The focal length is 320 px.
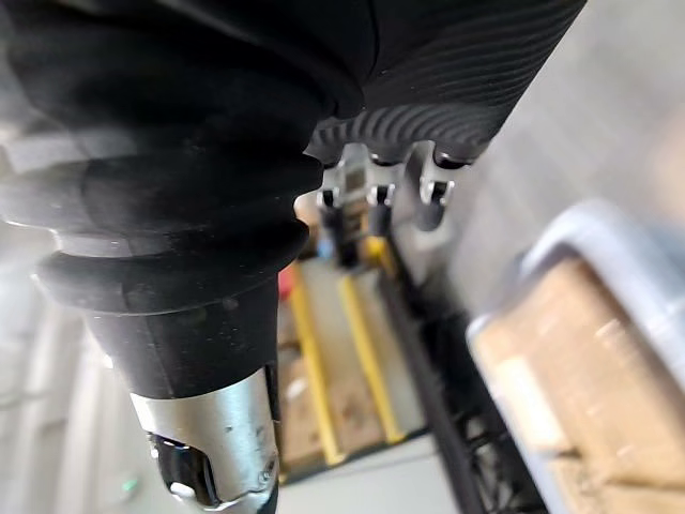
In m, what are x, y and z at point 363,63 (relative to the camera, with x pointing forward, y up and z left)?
(0.059, 0.038, -0.005)

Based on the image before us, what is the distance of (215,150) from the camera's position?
0.051m

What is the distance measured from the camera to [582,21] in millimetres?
670

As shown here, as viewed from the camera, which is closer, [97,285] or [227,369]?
[97,285]

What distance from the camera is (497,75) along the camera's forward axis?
7.4 cm

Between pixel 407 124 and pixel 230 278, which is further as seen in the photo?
pixel 407 124

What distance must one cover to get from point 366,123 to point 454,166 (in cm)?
5.8

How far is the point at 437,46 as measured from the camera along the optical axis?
0.062 m

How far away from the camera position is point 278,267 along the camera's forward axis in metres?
0.069

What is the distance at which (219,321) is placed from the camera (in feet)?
0.228

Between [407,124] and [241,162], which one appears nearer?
[241,162]

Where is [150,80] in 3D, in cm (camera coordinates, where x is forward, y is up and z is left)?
(4.1, 2.4, 2.3)

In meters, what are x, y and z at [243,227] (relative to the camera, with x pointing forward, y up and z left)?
(0.064, 0.008, 0.018)

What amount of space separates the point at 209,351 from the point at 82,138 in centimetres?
4.7

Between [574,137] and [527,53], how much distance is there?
3.042ft

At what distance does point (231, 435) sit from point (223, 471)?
11mm

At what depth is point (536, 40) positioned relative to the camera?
66mm

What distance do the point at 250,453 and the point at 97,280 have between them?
0.062 m

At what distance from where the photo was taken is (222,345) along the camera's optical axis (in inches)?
2.87

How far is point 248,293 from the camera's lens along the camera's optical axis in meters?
0.069

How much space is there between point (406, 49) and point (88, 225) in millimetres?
64
